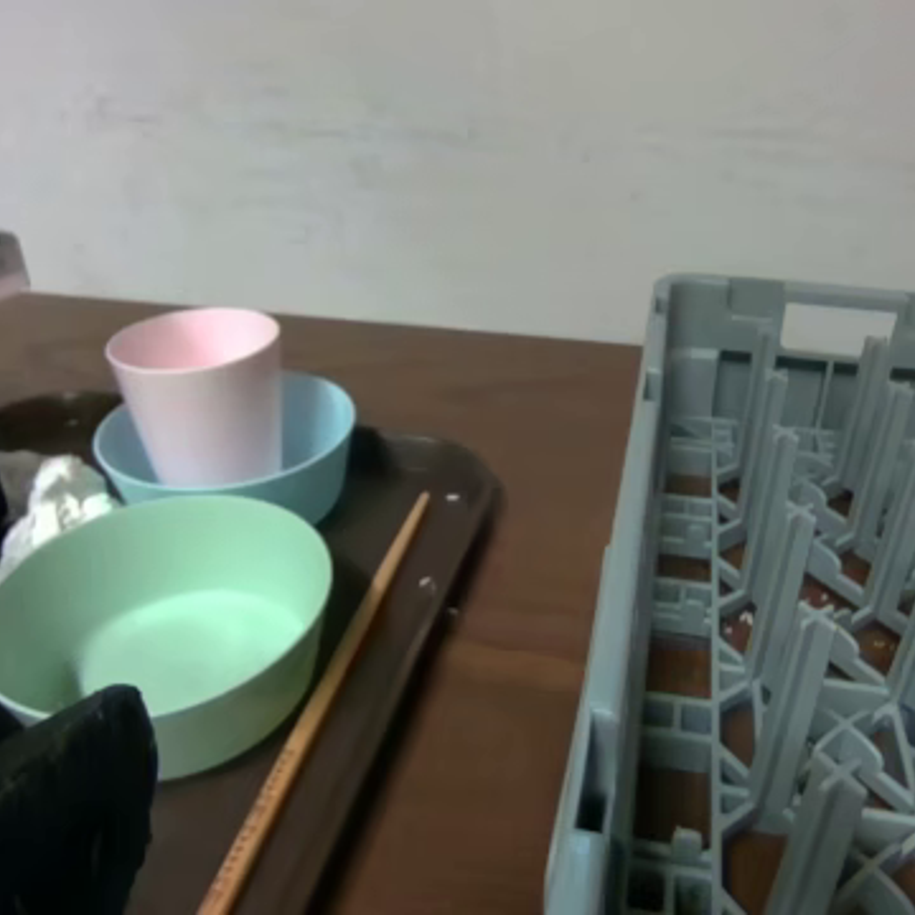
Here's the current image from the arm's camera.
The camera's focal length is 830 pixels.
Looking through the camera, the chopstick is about 0.285 meters away.
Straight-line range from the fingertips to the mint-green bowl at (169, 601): 0.290 meters.
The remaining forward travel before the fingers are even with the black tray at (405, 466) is 0.333 meters.
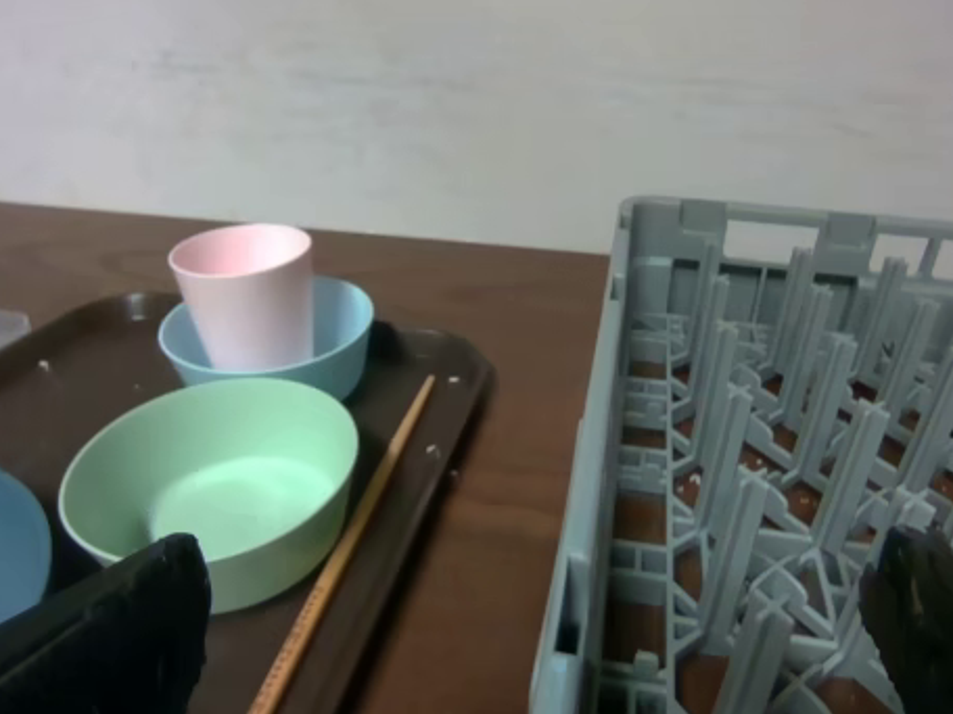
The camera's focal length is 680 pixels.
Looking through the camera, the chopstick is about 0.249 meters away.
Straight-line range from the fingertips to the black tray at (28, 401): 0.420 meters.
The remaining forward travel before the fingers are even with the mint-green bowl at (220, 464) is 0.210 meters.
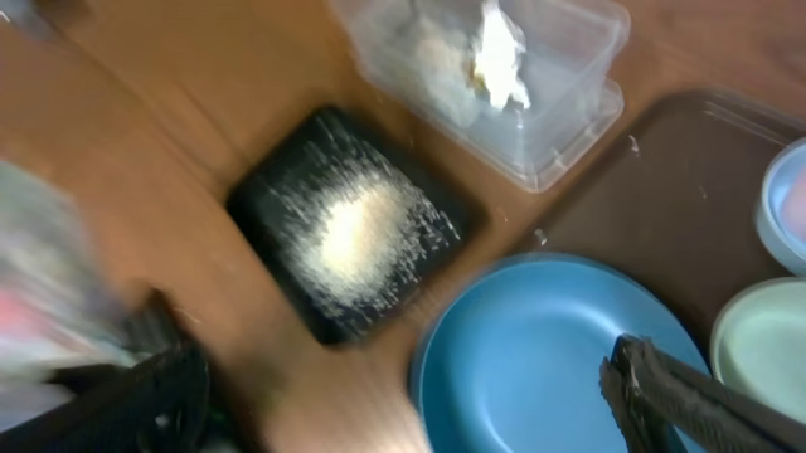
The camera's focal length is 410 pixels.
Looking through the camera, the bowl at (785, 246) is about 0.286 meters away.
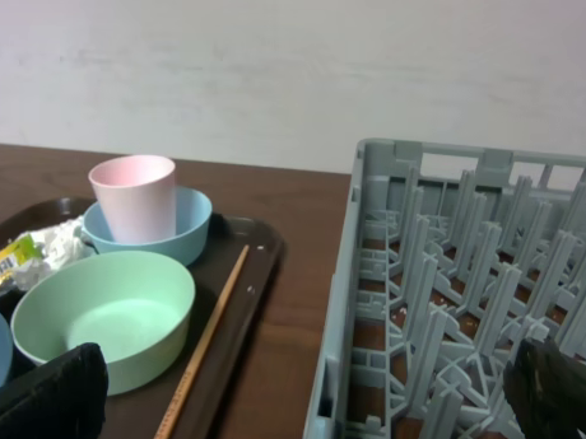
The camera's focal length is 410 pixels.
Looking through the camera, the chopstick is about 0.274 meters away.
